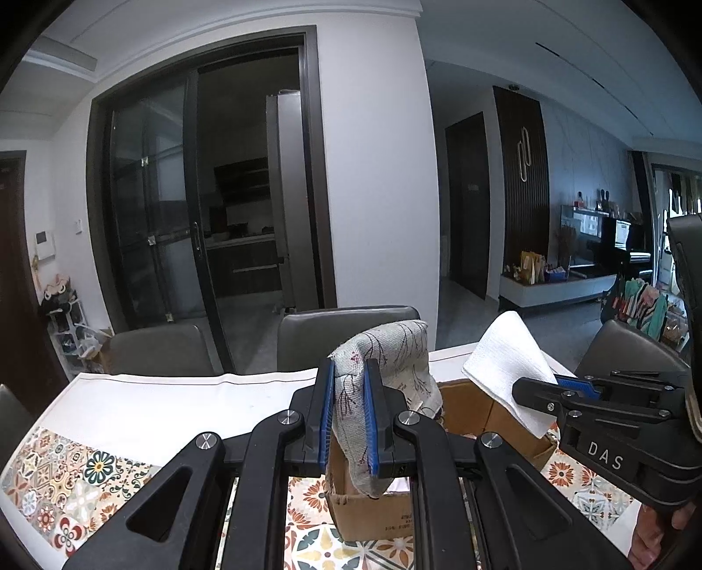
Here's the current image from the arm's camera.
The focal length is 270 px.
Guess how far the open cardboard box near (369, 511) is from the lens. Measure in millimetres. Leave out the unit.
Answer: 187
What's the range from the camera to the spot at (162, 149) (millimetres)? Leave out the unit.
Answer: 1110
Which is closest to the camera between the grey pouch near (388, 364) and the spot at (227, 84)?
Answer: grey pouch near (388, 364)
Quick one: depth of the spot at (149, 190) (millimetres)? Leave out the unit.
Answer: 1181
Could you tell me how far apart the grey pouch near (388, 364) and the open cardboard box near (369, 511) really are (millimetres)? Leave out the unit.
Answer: 167
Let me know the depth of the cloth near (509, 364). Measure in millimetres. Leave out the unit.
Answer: 151
